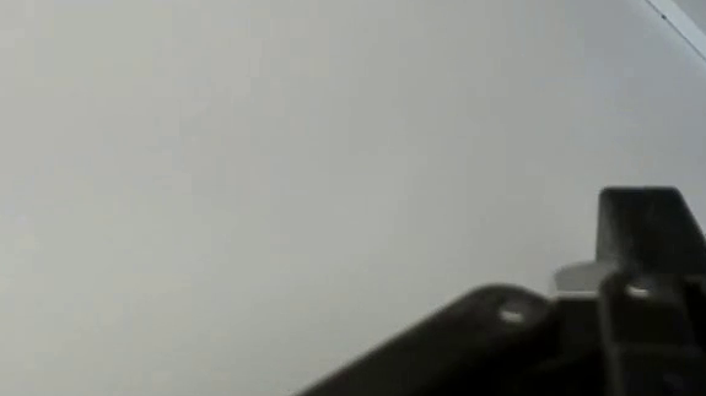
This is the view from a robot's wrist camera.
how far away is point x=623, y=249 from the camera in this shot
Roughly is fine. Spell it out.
fourteen centimetres
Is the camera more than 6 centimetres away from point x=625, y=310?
yes
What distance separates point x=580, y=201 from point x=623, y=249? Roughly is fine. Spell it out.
nine centimetres
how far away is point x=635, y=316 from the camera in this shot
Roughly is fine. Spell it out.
twelve centimetres
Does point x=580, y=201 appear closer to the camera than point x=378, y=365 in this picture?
no
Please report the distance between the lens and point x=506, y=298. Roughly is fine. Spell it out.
twelve centimetres
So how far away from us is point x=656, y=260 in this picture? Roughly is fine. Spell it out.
thirteen centimetres
